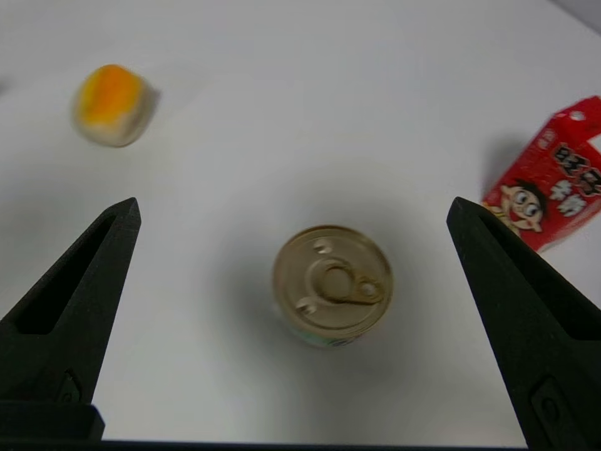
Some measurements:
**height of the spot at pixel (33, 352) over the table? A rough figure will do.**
18cm

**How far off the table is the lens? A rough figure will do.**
25cm

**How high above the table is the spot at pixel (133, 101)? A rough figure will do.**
3cm

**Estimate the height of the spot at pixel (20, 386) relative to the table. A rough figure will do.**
18cm

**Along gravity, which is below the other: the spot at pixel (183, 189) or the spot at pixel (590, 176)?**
the spot at pixel (183, 189)

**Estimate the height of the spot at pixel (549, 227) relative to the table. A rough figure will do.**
3cm

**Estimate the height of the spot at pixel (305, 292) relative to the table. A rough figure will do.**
4cm

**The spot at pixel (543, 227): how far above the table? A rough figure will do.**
3cm

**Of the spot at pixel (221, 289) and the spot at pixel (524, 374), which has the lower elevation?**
the spot at pixel (221, 289)

